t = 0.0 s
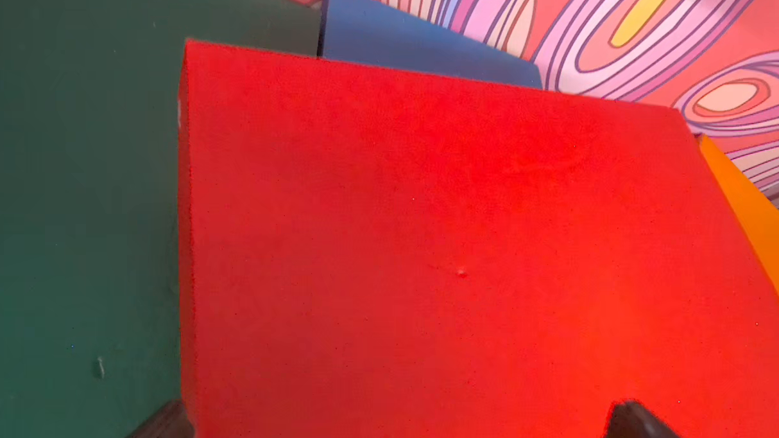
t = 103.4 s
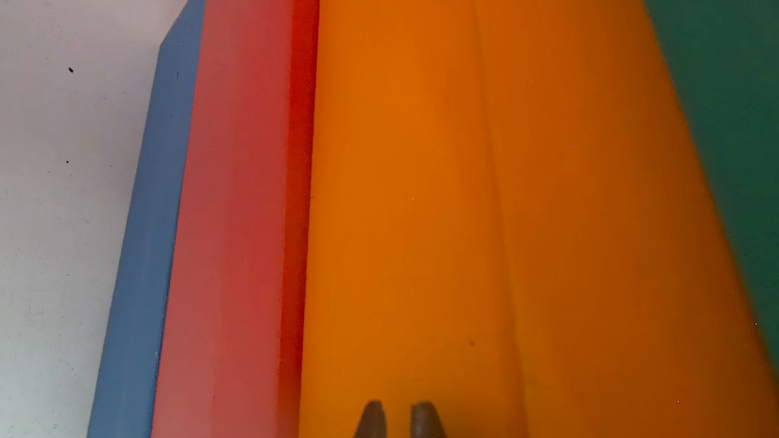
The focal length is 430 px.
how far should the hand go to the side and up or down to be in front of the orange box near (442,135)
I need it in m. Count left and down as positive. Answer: [-0.013, -0.046]
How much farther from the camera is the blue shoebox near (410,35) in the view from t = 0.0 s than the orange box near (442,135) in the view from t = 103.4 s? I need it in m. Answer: 0.316
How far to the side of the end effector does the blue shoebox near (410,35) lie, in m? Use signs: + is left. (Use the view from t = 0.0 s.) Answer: -0.016
